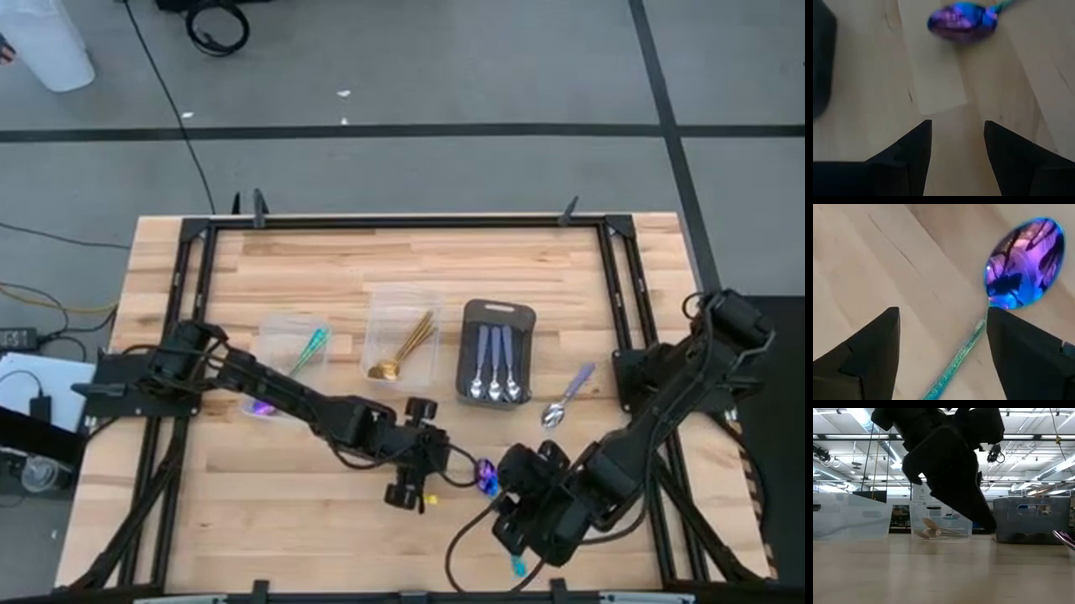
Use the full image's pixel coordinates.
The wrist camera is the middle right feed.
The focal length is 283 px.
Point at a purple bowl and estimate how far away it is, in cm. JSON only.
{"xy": [1026, 263], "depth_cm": 17.2}
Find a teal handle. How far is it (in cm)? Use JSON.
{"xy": [951, 366], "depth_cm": 20.2}
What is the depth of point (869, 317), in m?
0.228
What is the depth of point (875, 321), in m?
0.090
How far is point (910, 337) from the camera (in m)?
0.216
